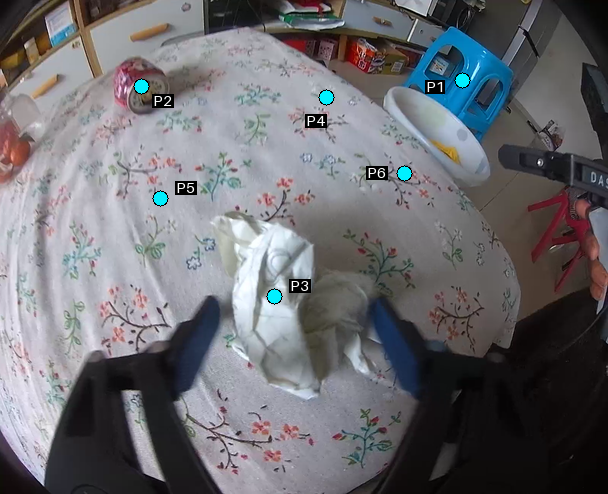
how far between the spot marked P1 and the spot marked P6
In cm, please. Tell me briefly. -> Straight line: 85.7 cm.
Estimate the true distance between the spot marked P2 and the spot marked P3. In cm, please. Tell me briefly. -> approx 22.5 cm
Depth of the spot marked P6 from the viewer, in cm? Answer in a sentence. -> It's about 18.1 cm away.
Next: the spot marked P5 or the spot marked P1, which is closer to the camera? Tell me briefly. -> The spot marked P5, I think.
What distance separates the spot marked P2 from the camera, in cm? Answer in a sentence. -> Its depth is about 14.8 cm.
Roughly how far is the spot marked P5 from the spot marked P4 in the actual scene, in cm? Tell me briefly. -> Best guess: 19.0 cm.
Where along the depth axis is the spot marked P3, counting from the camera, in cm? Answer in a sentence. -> It's roughly 8.1 cm from the lens.
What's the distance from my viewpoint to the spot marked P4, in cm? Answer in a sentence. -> That's 21.3 cm.
